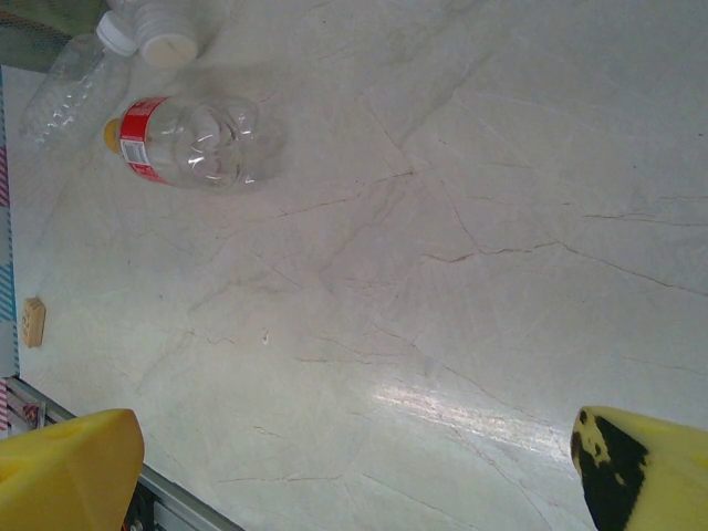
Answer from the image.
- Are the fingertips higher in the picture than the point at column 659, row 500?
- Yes
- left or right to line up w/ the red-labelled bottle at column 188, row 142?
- Left
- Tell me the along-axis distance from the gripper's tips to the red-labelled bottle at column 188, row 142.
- 7.9 in
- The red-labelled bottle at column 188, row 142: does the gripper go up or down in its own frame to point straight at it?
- Up
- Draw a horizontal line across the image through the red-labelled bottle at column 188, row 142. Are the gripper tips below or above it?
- Below
